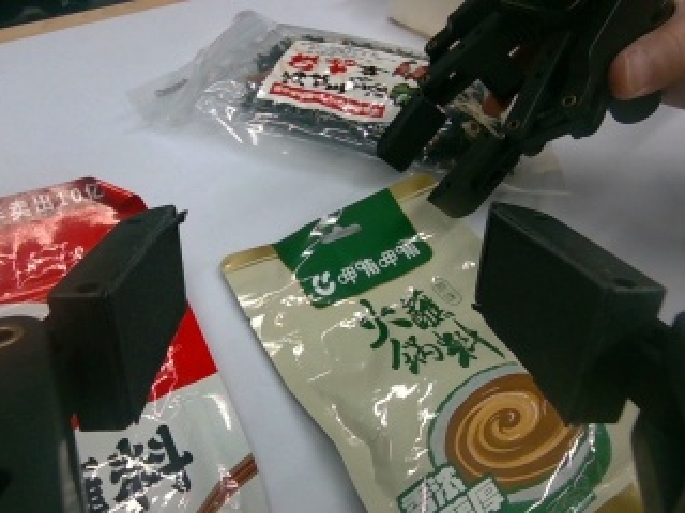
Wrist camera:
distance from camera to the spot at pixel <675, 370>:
71 millimetres.
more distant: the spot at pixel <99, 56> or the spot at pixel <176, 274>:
The spot at pixel <99, 56>.
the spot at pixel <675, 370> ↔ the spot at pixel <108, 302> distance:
85 millimetres.
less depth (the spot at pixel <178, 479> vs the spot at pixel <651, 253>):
The spot at pixel <178, 479>.
